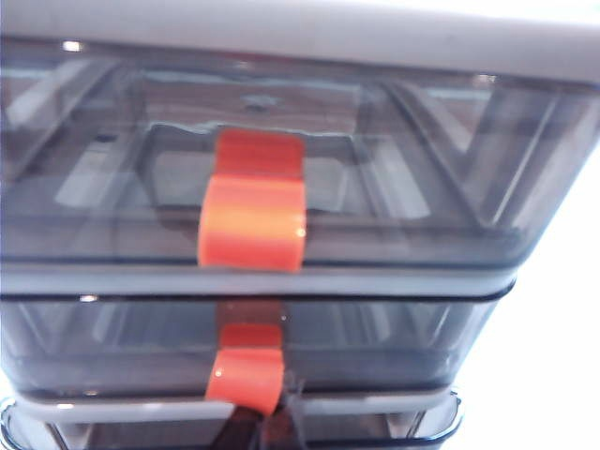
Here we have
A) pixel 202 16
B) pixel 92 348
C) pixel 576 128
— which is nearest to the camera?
pixel 202 16

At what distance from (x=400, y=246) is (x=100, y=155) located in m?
0.066

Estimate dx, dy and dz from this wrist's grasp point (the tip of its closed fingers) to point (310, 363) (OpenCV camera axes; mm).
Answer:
(10, 2, 28)

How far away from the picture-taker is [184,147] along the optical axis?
8.1cm

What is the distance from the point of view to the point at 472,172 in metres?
0.092

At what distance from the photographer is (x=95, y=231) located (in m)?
0.089

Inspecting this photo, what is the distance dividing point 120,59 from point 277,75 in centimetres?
2.5

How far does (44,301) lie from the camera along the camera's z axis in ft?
0.314

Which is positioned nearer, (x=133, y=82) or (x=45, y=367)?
(x=133, y=82)

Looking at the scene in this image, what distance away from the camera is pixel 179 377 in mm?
117

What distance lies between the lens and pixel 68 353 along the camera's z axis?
0.110 metres

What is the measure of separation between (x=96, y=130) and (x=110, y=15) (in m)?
0.023

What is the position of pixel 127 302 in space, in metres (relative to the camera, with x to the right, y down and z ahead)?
(-0.041, 0.017, 0.098)

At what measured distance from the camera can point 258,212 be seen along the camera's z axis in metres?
0.075

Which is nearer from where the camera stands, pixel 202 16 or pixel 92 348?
pixel 202 16

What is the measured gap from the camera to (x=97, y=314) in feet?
0.330

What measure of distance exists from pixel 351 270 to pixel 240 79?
0.160 feet

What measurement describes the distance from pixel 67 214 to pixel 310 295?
0.056m

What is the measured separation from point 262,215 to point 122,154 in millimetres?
31

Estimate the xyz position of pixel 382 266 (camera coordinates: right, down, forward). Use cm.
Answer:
(1.8, 0.9, 10.0)

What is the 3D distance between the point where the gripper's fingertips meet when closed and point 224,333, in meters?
0.021

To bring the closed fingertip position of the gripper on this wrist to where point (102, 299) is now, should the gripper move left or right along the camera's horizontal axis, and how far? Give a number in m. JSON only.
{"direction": "left", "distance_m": 0.037}

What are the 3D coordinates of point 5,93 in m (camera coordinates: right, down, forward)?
(-0.051, -0.022, 0.072)

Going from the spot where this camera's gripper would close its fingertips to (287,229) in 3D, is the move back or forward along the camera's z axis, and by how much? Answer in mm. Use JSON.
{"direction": "back", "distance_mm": 21}

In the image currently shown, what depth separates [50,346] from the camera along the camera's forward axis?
0.351ft

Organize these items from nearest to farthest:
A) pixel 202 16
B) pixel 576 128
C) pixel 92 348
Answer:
pixel 202 16
pixel 576 128
pixel 92 348

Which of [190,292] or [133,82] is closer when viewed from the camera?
[133,82]
